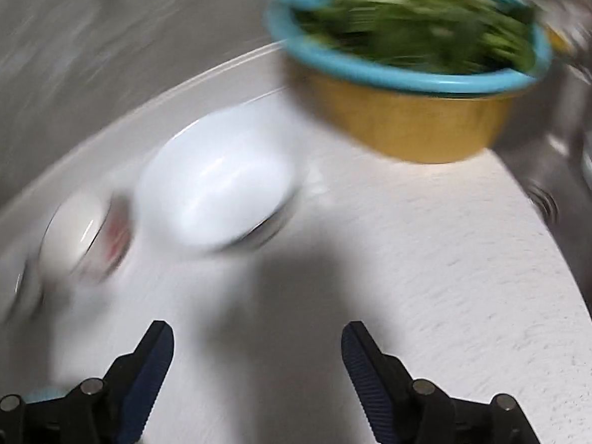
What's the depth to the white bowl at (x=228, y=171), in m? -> about 0.35 meters
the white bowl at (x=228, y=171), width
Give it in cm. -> about 22 centimeters
